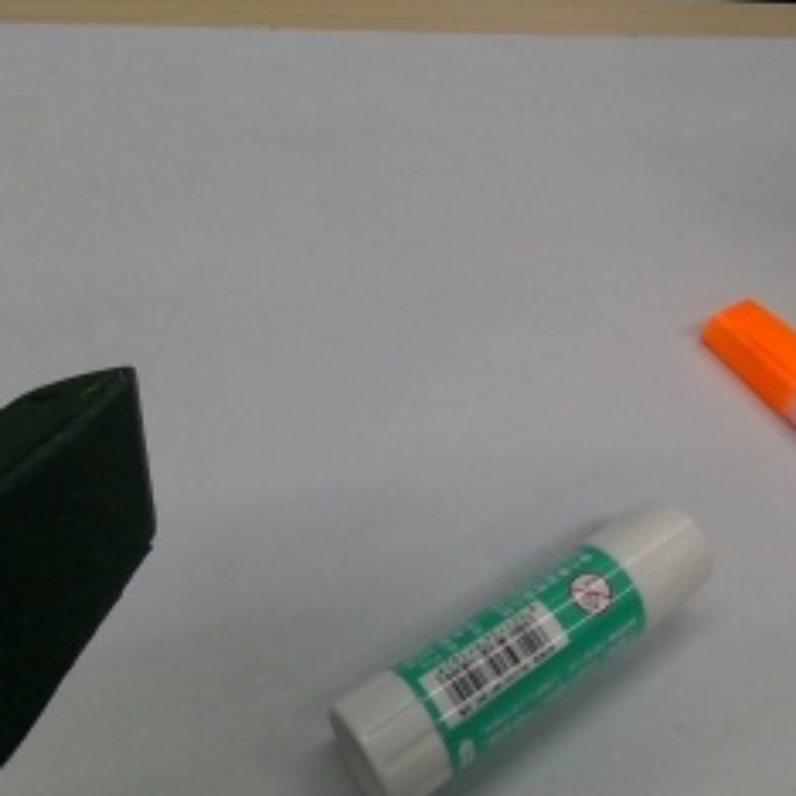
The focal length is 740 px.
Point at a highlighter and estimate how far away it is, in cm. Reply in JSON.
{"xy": [746, 335], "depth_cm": 25.4}
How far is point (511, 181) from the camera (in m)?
0.31
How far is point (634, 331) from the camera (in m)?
0.26
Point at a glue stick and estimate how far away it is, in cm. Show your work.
Pixel: (430, 712)
Edge pixels: (497, 608), (555, 696)
Size in pixels = √((555 − 497)² + (696 − 608)²) = 105 px
Real size ≈ 2.2 cm
Distance = focal length × real size / size in pixels = 740 × 2.2 / 105 = 15.5 cm
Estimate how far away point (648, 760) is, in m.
0.17
